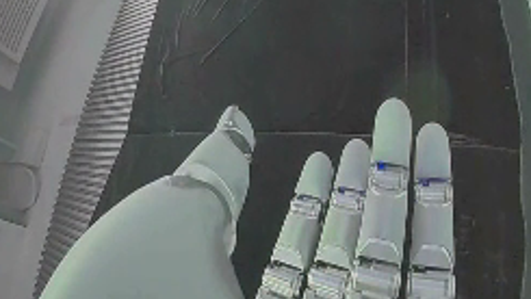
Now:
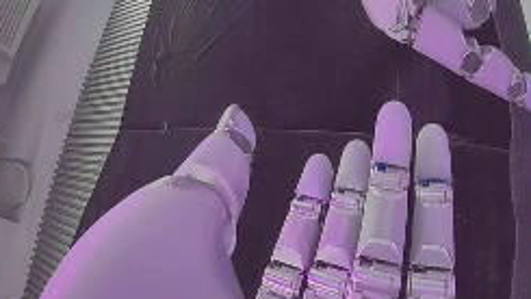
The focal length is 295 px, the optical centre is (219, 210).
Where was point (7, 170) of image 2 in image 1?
[15, 174]
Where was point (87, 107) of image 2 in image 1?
[94, 111]
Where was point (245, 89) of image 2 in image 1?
[250, 93]
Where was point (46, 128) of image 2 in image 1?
[53, 133]
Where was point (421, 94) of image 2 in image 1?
[424, 94]
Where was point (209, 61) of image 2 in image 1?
[215, 64]
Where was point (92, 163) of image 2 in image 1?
[100, 168]
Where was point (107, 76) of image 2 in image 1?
[113, 80]
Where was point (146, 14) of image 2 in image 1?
[151, 17]
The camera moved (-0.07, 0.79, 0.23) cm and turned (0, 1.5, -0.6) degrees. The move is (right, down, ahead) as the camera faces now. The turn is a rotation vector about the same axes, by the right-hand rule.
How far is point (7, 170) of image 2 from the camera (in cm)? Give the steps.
In image 1: (15, 174)
Lens distortion: too large to triangulate
Depth by eye ≈ 161.5 cm
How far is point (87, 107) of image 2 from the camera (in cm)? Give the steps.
In image 1: (94, 111)
Lens distortion: too large to triangulate
Depth by eye ≈ 148.9 cm
